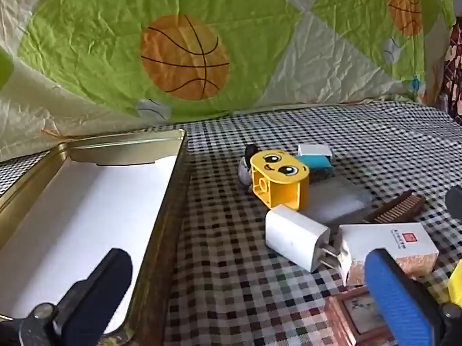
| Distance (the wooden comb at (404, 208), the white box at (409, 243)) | 7 cm. |
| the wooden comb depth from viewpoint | 25 cm. |
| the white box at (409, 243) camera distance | 18 cm. |
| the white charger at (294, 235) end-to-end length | 6 cm. |
